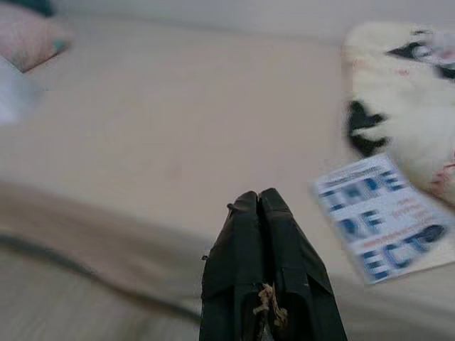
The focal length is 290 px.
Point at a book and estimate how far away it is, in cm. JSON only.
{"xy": [394, 229], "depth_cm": 42.9}
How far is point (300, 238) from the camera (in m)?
0.076
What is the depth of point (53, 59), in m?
0.880
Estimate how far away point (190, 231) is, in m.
0.460
